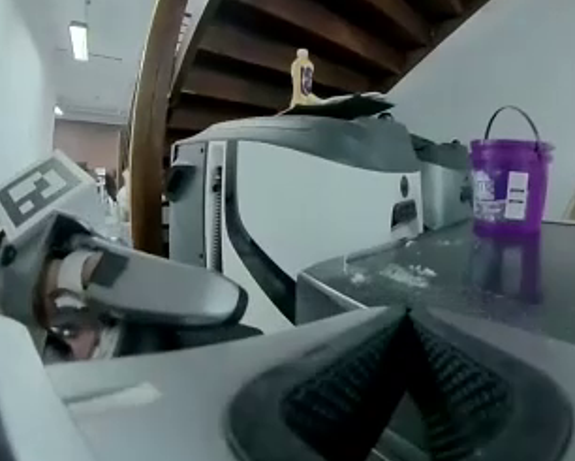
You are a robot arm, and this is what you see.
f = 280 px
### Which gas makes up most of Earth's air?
Nitrogen

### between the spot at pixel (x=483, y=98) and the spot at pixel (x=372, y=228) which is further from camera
spot at pixel (x=483, y=98)

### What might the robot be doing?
Possibly moving around a work area

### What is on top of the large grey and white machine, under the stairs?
It is a bottle with a yellowish body and a dark label.

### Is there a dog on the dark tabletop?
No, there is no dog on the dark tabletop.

